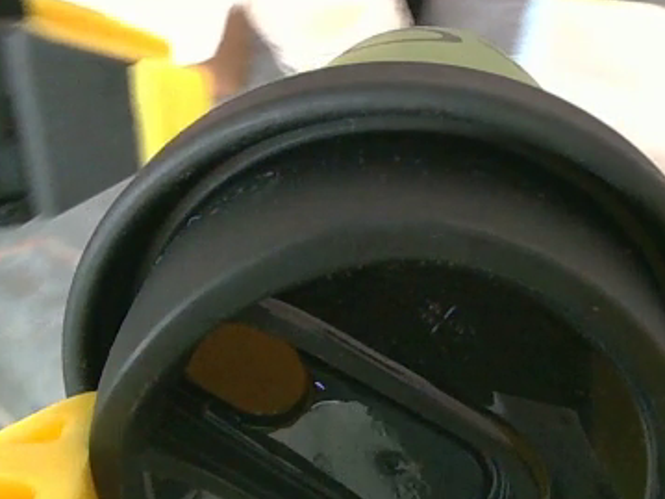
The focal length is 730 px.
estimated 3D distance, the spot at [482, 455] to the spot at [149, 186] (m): 0.051
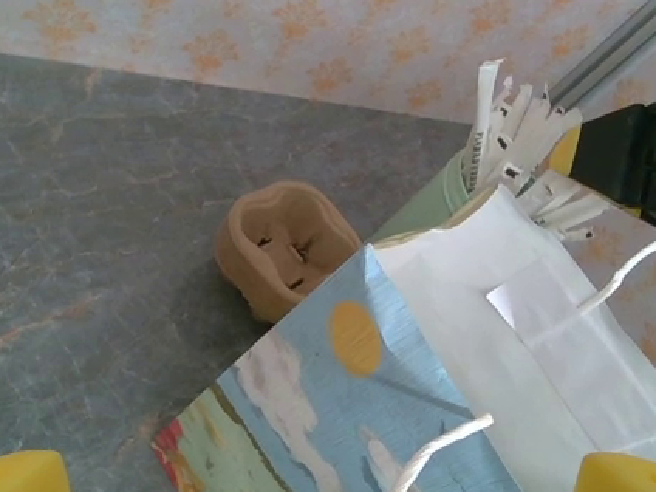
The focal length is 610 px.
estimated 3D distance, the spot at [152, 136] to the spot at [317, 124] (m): 0.203
